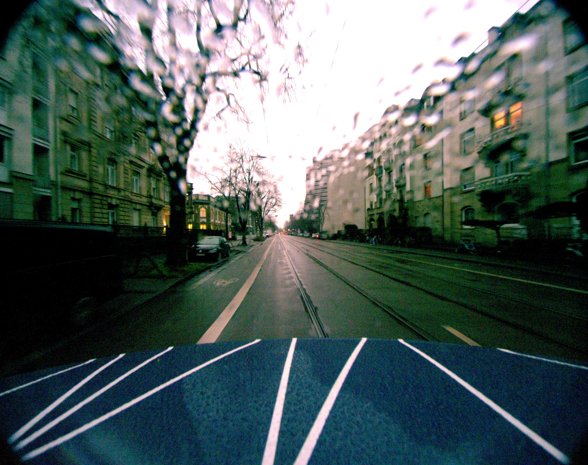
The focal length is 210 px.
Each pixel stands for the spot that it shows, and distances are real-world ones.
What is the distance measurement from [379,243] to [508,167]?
12131 mm

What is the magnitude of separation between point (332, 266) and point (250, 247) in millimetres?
15938

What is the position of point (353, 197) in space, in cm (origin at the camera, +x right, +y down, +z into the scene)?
(1563, -1000, 5523)

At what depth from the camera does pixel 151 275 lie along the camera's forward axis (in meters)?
7.58

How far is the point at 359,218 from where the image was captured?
157 ft

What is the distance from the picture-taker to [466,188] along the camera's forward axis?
20052 millimetres

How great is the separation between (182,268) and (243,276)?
104 inches

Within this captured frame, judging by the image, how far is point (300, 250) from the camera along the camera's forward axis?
19.4m

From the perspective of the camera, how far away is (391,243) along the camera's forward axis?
21.5 meters

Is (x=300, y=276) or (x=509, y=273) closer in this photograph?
(x=300, y=276)

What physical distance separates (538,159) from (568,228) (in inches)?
243

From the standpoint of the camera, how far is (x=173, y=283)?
6.93m

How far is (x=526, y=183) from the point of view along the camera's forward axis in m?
14.3

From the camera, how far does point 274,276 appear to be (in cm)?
782

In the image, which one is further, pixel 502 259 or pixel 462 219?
pixel 462 219

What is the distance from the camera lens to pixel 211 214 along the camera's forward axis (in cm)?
4413

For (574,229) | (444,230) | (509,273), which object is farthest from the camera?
(444,230)

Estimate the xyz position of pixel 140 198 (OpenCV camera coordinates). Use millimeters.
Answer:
(-16133, -3824, 21510)

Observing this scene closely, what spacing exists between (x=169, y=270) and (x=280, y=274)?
4.37 m

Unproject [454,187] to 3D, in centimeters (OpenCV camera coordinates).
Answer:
(1597, -470, 2074)

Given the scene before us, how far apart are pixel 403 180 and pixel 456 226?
32.3 feet

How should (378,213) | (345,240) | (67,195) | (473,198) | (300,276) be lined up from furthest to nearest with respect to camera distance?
(345,240) > (378,213) > (473,198) > (67,195) > (300,276)

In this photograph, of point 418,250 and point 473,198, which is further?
point 473,198
